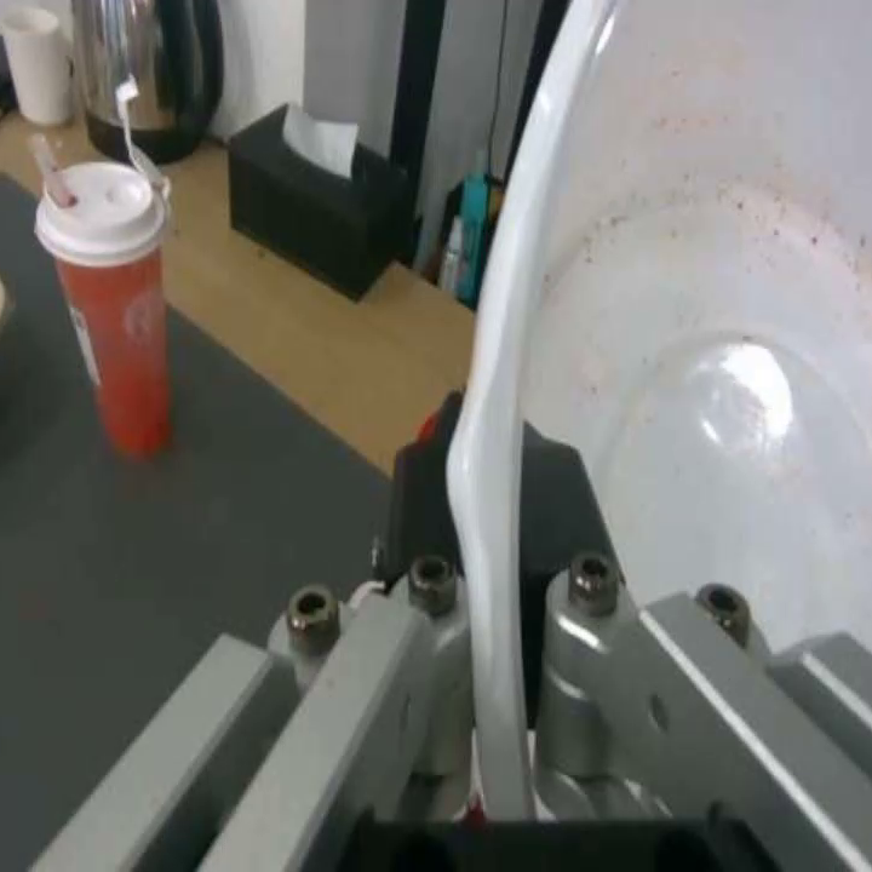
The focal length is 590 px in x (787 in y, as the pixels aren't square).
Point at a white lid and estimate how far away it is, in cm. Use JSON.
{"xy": [116, 219], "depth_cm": 43.3}
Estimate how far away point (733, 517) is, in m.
0.179
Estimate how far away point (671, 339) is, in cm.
17.9
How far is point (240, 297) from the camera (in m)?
0.720
